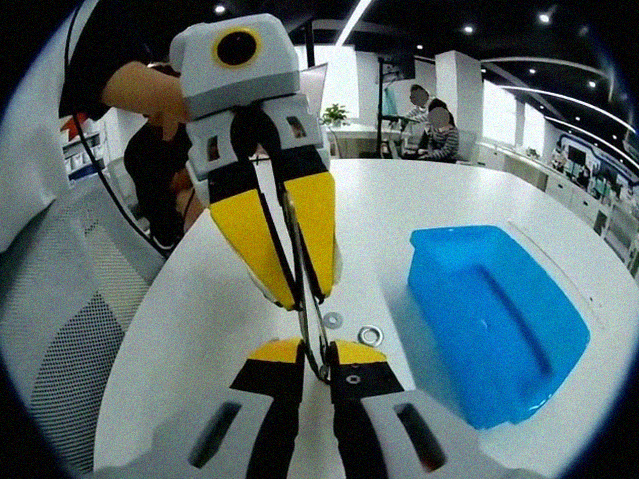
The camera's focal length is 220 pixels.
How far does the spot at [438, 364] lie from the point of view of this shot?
117mm.

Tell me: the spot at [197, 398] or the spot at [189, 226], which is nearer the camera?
The spot at [197, 398].

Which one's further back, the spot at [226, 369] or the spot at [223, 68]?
The spot at [226, 369].

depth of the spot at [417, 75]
3113mm.

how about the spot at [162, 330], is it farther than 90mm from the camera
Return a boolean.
True

